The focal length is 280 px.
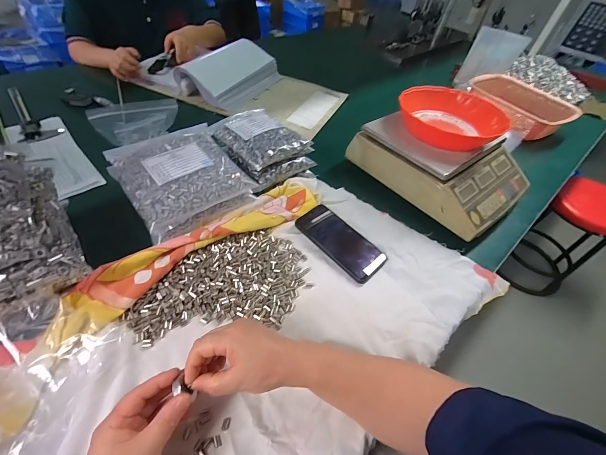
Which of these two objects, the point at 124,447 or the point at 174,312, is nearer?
the point at 124,447

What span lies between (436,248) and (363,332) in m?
0.228

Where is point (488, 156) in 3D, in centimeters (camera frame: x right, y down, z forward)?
(39.5, -15.1, 59.0)

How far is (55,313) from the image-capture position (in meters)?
0.343

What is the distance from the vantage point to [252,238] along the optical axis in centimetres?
48.5

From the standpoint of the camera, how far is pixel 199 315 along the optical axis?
1.284ft

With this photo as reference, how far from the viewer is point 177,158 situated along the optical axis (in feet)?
1.588

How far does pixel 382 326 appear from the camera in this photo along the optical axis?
0.405 meters

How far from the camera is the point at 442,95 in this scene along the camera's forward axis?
24.12 inches

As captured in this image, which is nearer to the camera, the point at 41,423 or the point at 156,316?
the point at 41,423

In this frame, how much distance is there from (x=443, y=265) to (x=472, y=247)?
0.074m

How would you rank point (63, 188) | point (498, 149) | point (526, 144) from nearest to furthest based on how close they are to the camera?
point (63, 188) < point (498, 149) < point (526, 144)

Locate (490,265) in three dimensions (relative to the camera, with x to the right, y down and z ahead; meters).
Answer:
(0.341, 0.070, 0.506)

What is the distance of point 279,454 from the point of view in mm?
299

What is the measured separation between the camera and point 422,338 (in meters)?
0.396

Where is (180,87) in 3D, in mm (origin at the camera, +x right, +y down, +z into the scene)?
(-349, -399, 792)

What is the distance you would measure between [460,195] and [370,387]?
380mm

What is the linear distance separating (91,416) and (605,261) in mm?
1853

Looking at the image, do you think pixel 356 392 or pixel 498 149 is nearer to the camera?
pixel 356 392

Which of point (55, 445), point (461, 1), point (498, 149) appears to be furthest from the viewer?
point (461, 1)

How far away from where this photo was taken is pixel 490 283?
477mm

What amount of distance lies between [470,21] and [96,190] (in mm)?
1966

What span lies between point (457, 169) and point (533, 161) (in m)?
0.475
